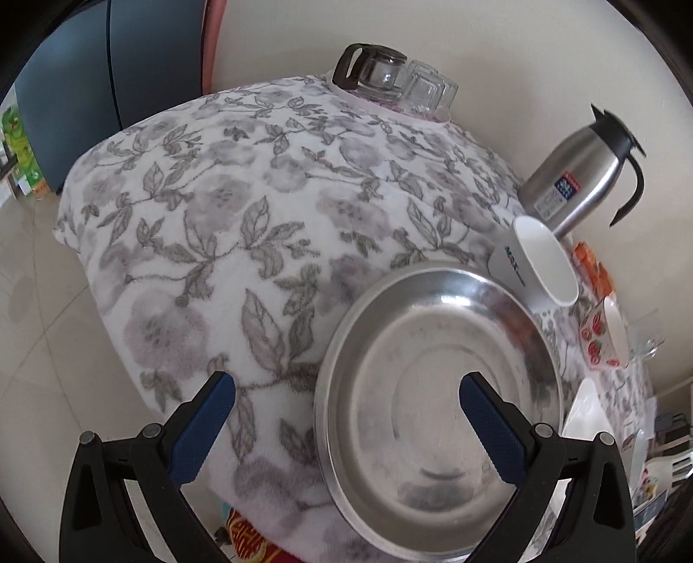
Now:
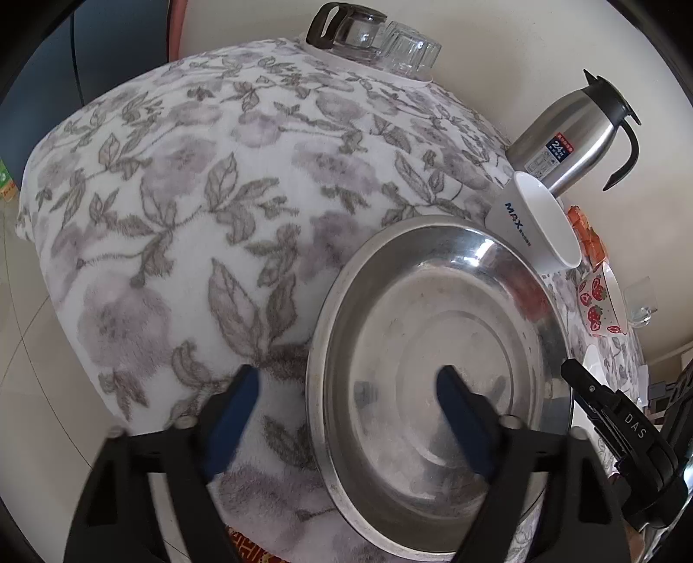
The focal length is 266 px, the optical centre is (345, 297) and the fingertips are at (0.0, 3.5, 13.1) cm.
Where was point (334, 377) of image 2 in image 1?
[339, 393]
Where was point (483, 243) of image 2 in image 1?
[480, 285]
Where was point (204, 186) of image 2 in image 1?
[240, 225]
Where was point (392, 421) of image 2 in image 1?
[386, 433]
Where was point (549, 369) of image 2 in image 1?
[539, 400]
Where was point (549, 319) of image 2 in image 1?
[542, 354]
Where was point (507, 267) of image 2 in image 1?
[503, 307]
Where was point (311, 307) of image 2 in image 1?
[325, 334]
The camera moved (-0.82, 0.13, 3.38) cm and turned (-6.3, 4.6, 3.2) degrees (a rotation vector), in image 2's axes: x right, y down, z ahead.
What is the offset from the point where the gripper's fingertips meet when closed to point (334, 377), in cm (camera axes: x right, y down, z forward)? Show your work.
In image 1: (339, 393)
Lens distortion: too large to triangulate
Depth ≈ 13.4 cm
Right of the camera = (x − centre x) × depth ÷ focal length = (334 − 345) × 13.4 ÷ 266 = -0.6 cm
Down from the camera = (y − centre y) × depth ÷ focal length = (377 − 297) × 13.4 ÷ 266 = 4.0 cm
From the fingertips = (right, down, depth) − fingertips = (-0.6, 4.0, 13.4) − (0.0, 3.5, 13.1) = (-0.6, 0.5, 0.3) cm
Between the fingers? yes
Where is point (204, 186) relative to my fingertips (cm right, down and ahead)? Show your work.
In image 1: (240, 225)
Lens distortion: too large to triangulate
Depth ≈ 15.8 cm
Right of the camera ≈ -10.0 cm
Down from the camera ≈ -7.9 cm
From the fingertips = (right, down, depth) − fingertips = (-10.0, -7.9, 15.8) − (0.0, 3.5, 13.1) = (-10.0, -11.4, 2.7) cm
Between the fingers? no
